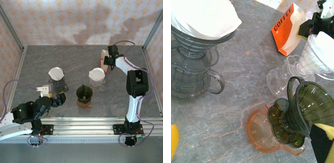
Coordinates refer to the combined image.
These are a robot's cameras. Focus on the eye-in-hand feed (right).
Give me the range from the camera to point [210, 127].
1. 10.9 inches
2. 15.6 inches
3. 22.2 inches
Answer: 1
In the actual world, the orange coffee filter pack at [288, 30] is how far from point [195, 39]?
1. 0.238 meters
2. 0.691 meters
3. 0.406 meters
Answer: 3
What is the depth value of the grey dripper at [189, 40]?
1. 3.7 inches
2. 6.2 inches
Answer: 2
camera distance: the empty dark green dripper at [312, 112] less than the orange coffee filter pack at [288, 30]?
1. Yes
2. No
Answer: 1
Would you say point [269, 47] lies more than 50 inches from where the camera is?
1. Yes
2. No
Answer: 2
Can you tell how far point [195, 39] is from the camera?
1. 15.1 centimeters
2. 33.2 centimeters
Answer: 1
